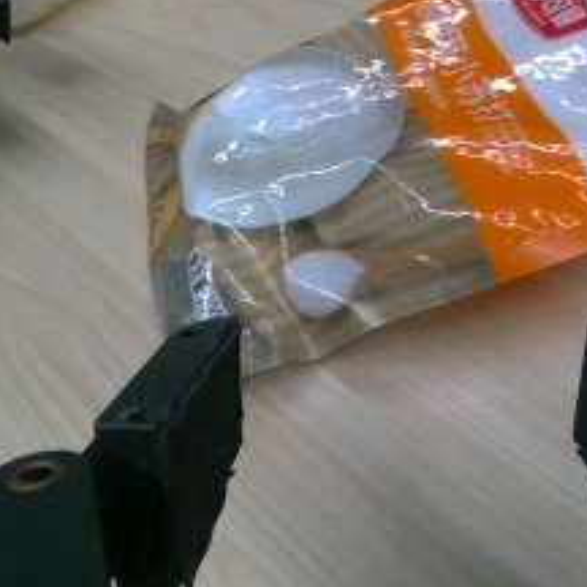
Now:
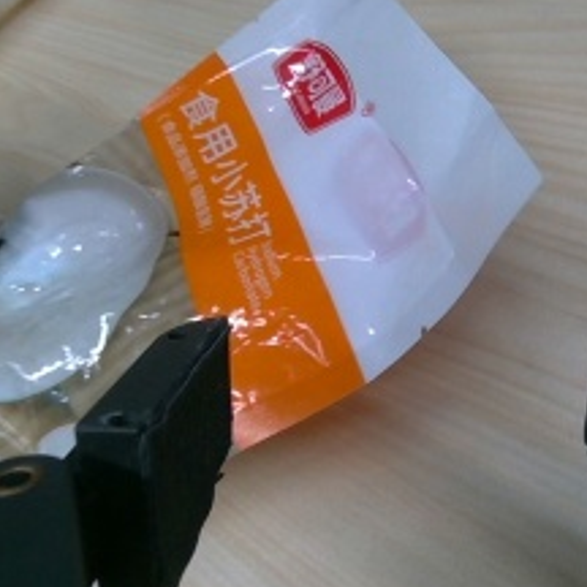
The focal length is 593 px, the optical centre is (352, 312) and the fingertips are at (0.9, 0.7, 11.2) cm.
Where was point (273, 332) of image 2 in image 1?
[526, 192]
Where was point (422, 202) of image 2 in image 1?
out of view
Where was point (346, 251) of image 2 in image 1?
out of view
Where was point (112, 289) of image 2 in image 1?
[360, 144]
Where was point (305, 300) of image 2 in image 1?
[557, 169]
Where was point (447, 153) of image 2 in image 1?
out of view
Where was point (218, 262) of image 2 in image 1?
[465, 134]
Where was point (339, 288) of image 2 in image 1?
out of view
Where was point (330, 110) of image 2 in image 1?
[571, 22]
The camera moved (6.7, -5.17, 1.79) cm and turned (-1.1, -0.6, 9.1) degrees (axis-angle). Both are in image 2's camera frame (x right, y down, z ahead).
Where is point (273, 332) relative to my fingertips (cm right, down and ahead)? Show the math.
Match in image 1: (526, 192)
Lens distortion: small
Corrected for the turn = (526, 192) rotated by (1.1, 0.6, -9.1) degrees = (511, 153)
Parallax in x = 511 − 273 = 238 px
Pixels from centre = 511 − 352 = 159 px
Depth = (focal length × move right − pixels from centre × move ahead) / parallax = (593 × 6.7 − 159 × 1.79) / 238 = (3973.1 − 284.61) / 238 = 3688.49 / 238 = 15.5 cm
Right of the camera = (x − centre x) × depth / focal length = (273 − 352) × 15.5 / 593 = -2.1 cm
Down from the camera = (y − centre y) × depth / focal length = (332 − 312) × 15.5 / 593 = 0.5 cm
Offset = (right, down, depth) − fingertips = (-2.1, 0.5, 15.5) − (0.9, 0.7, 11.2) = (-3.0, -0.2, 4.3) cm
Between the fingers? no
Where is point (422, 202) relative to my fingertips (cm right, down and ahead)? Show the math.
Match in image 1: out of view, so can't triangulate
Estimated depth ≈ 15.0 cm
Right of the camera = (x − centre x) × depth / focal length = (422 − 352) × 15.0 / 593 = 1.8 cm
Down from the camera = (y − centre y) × depth / focal length = (202 − 312) × 15.0 / 593 = -2.8 cm
Offset = (right, down, depth) − fingertips = (1.8, -2.8, 15.0) − (0.9, 0.7, 11.2) = (0.9, -3.5, 3.8) cm
Between the fingers? no
